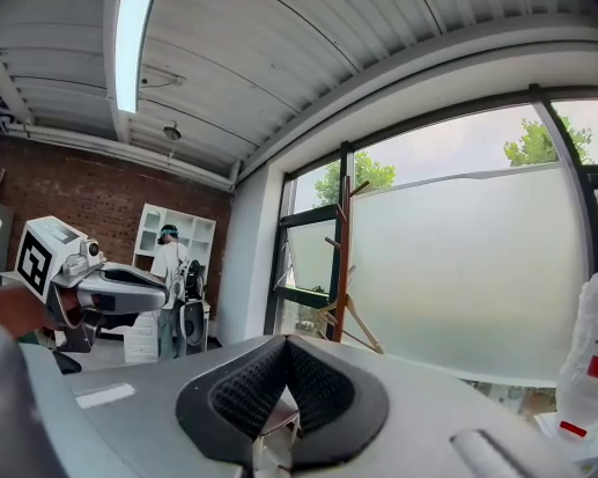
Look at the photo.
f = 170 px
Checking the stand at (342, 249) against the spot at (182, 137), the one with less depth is the stand at (342, 249).
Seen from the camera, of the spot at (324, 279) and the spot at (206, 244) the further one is the spot at (206, 244).
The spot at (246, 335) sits 178 cm from the camera.
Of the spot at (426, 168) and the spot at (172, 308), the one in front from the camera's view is the spot at (426, 168).
